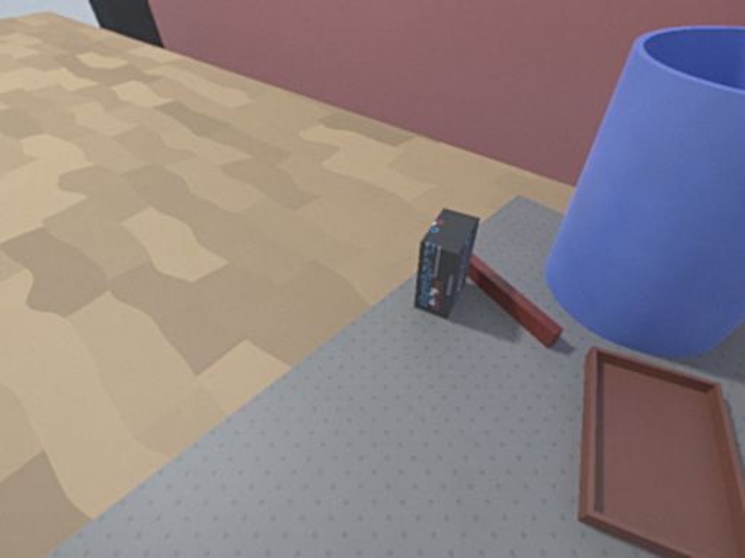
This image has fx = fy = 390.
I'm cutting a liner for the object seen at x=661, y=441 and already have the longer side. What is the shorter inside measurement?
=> about 6.1 cm
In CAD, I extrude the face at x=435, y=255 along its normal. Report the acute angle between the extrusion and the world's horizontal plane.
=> about 1 degree
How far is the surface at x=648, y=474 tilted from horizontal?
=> about 0 degrees
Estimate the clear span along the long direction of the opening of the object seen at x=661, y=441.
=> about 9.3 cm
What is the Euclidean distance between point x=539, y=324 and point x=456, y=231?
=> about 8.1 cm
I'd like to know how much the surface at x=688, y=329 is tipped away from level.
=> about 89 degrees
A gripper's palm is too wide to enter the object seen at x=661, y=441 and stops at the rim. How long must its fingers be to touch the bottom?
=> about 0.9 cm
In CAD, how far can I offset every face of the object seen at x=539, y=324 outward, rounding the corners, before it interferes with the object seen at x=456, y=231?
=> about 0.6 cm
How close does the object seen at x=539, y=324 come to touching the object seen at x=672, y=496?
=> about 1.8 cm
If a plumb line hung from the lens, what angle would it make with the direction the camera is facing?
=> about 45 degrees
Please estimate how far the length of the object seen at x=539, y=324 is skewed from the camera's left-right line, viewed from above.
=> about 59 degrees
